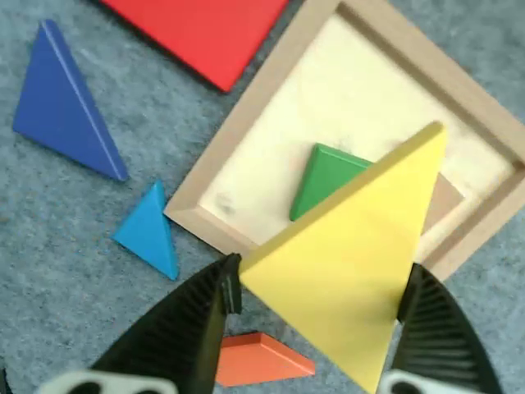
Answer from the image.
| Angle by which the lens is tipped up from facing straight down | 21 deg |
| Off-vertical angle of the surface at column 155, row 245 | 86 deg |
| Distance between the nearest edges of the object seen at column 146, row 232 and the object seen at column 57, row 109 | 1 centimeter |
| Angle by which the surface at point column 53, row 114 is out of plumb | 89 deg |
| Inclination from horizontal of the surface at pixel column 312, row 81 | 4 deg |
